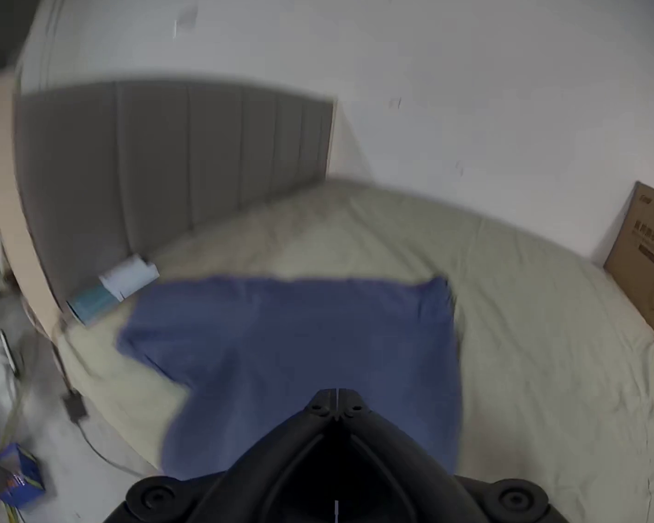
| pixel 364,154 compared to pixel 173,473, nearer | pixel 173,473 |
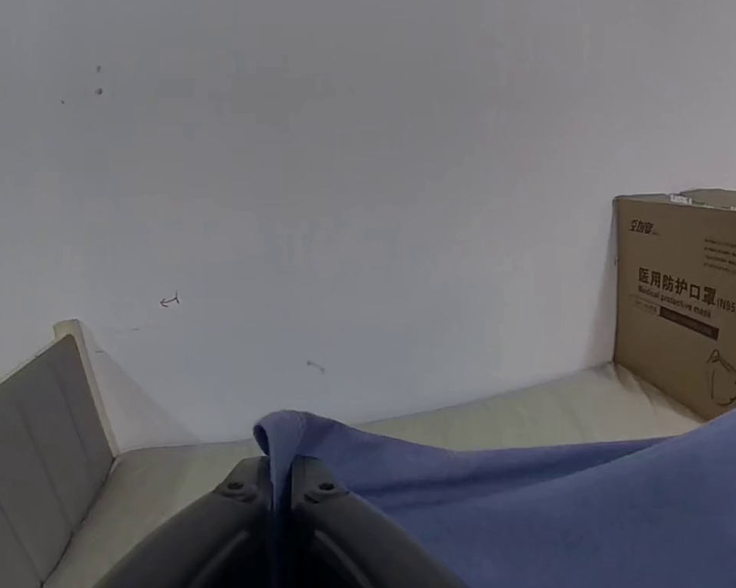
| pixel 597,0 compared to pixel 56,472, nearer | pixel 56,472 |
